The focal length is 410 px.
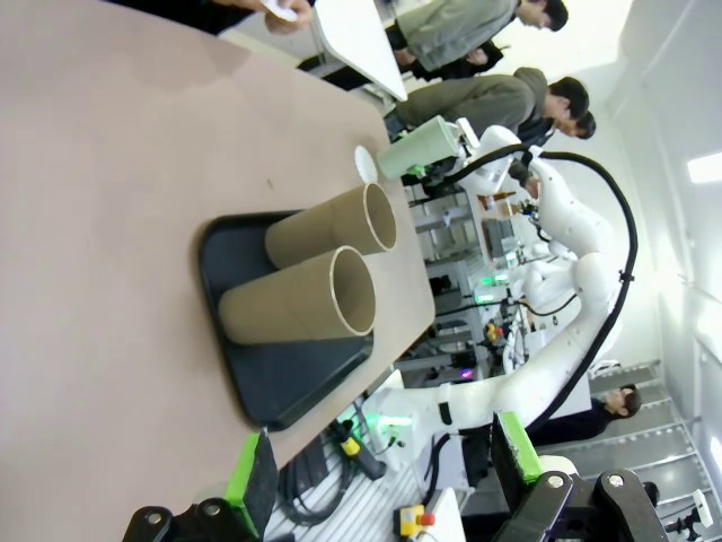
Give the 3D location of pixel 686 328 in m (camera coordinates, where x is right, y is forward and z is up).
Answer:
(3.222, 3.016, -0.467)

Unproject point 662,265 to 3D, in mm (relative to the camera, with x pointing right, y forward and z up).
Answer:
(3292, 3492, 147)

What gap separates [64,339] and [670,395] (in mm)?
4754

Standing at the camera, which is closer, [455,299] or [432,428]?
[432,428]

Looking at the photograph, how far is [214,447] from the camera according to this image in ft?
1.22

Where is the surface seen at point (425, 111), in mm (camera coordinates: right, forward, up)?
(282, 1491, 656)

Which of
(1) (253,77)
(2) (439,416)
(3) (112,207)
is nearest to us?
(3) (112,207)

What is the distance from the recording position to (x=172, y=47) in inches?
16.45

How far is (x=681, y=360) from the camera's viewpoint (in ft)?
10.12

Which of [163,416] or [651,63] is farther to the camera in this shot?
[651,63]

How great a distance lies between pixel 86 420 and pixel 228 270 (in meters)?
0.22

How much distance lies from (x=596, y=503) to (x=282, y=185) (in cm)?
54.1

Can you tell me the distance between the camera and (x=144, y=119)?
374 millimetres

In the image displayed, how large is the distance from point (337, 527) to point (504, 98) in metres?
1.47

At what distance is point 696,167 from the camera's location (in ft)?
8.49

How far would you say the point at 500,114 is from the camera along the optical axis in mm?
1399

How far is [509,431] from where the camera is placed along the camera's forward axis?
0.11 m

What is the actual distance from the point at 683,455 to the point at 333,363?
380.2 centimetres

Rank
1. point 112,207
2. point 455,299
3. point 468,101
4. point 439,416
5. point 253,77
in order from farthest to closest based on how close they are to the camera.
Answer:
1. point 455,299
2. point 468,101
3. point 439,416
4. point 253,77
5. point 112,207

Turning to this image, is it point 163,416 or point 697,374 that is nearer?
point 163,416

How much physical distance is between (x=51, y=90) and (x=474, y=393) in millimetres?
895

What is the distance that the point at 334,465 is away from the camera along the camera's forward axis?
740 millimetres

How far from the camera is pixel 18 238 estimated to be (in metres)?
0.25
